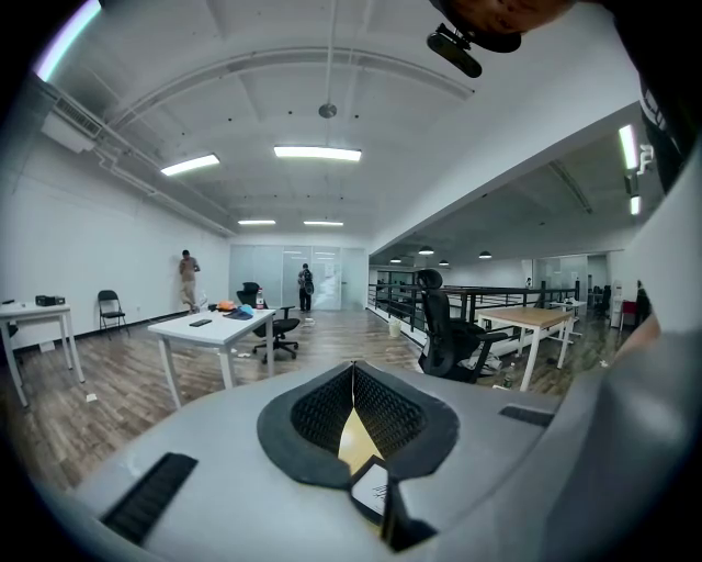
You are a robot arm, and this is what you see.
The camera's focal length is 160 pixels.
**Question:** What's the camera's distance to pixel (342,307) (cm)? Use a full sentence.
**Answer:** Measured from the camera, pixel (342,307) is 588.9 cm away.

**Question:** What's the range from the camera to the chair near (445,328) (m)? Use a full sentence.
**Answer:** The estimated depth of the chair near (445,328) from the camera is 1.024 m.

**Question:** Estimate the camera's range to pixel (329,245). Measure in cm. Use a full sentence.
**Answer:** From the viewpoint of this photo, pixel (329,245) is 583.1 cm away.

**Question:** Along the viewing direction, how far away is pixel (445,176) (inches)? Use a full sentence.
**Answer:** The z-distance from the camera to pixel (445,176) is 78.0 in.

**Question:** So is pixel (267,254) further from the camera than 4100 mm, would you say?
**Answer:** Yes.

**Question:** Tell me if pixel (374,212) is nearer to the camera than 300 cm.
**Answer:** No.

